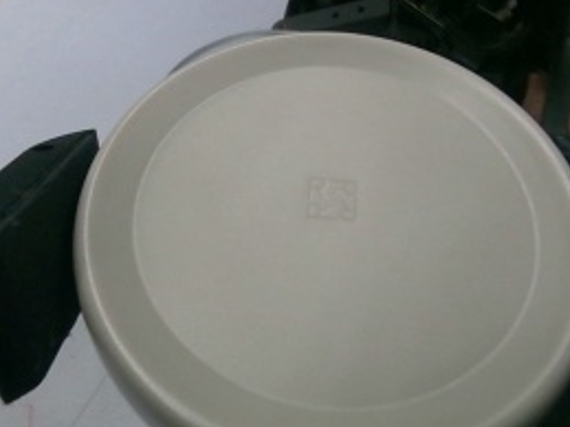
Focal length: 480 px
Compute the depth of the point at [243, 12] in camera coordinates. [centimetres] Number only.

42.2

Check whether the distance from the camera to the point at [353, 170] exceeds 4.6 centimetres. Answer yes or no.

yes

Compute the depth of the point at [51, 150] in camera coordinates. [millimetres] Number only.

80

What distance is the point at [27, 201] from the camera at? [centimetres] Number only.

6.8

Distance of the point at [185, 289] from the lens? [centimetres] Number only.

6.9

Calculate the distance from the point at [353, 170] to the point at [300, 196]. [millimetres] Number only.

10

